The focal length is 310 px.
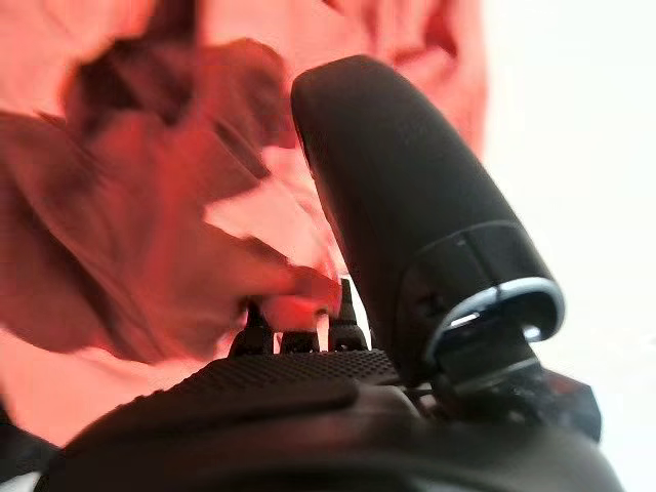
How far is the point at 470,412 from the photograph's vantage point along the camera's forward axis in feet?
0.164

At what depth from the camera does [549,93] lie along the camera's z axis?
17.9 centimetres

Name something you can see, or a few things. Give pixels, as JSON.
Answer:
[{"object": "red cloth", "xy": [132, 224]}]

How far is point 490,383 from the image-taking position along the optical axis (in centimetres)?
5.0
